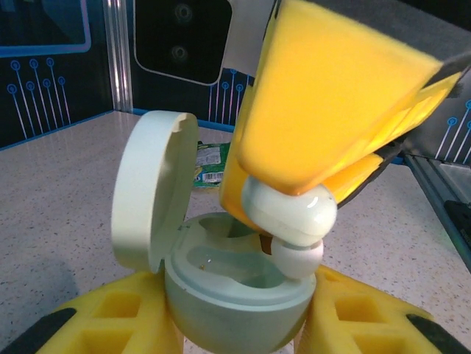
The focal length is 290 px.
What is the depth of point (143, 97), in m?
0.785
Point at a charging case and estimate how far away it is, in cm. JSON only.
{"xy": [235, 299], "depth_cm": 5.8}
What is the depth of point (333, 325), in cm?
5.6
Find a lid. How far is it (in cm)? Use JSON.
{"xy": [153, 193], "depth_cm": 5.3}
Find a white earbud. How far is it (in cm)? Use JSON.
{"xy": [291, 220], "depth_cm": 5.6}
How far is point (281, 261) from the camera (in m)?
0.062
